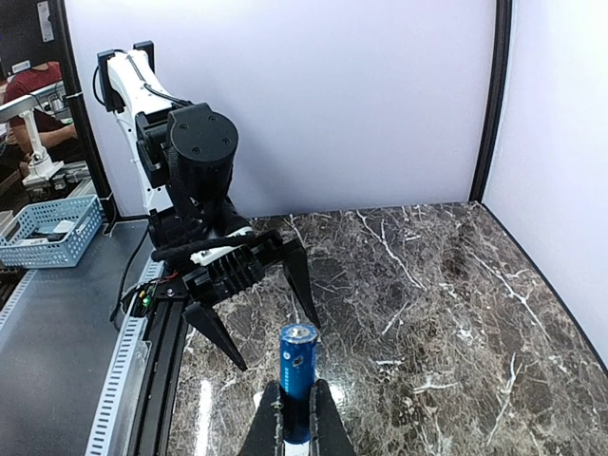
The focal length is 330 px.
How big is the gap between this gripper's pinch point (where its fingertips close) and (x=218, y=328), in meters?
0.200

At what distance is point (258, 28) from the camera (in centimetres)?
58.2

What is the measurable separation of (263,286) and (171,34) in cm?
55.1

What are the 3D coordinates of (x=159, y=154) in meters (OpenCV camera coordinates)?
(-0.143, -0.078, 0.316)

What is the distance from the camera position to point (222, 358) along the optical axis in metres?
0.466

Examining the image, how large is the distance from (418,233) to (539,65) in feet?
1.575

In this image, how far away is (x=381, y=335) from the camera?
48.6 centimetres

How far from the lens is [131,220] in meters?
0.800

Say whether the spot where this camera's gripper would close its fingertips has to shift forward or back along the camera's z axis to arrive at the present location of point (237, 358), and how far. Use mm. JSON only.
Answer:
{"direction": "forward", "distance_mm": 190}

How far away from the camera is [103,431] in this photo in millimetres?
347

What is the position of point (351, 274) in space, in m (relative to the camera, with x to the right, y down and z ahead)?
(0.107, 0.085, 0.604)

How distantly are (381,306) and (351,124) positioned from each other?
41.6 centimetres

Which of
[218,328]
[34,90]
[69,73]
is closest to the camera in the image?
[218,328]

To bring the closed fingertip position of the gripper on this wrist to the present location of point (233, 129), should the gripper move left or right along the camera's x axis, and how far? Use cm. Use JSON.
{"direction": "left", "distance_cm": 5.3}

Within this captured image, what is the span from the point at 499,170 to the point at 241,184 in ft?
2.191

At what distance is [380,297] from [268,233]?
0.330 meters

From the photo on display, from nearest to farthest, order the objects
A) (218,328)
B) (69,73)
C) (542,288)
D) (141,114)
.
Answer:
(218,328), (141,114), (542,288), (69,73)

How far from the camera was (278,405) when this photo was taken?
0.077 m

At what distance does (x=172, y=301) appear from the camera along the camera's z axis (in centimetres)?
56.3

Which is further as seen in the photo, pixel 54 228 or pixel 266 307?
pixel 54 228

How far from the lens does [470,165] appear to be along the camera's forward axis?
80.0 centimetres

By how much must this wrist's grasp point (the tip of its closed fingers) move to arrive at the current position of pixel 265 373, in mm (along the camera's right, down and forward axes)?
(-43, 159, 349)

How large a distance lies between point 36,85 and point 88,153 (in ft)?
1.289

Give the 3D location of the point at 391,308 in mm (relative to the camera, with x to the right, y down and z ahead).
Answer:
(165, 135, 529)

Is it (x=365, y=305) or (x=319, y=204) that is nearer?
(x=365, y=305)

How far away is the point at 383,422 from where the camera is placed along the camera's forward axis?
0.367m

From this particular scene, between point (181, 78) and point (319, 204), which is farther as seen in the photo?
point (319, 204)
